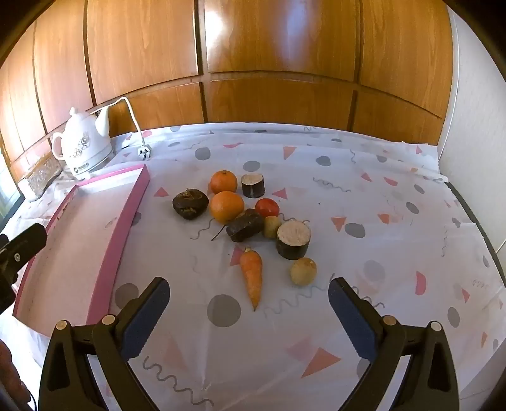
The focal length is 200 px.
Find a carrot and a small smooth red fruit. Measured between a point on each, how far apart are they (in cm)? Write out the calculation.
Carrot: pixel (252, 275), depth ≈ 17.4 cm
Small smooth red fruit: pixel (267, 207), depth ≈ 23.3 cm
Offset in the image plane ≈ 6.9 cm
Depth offset = 23.3 − 17.4 = 5.9 cm
Distance = √(offset in the image plane² + depth offset²) = √(6.9² + 5.9²) = 9.1 cm
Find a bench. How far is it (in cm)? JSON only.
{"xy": [364, 177], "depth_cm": 31.4}
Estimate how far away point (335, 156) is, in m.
0.337
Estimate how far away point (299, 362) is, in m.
0.121
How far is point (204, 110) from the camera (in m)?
0.443
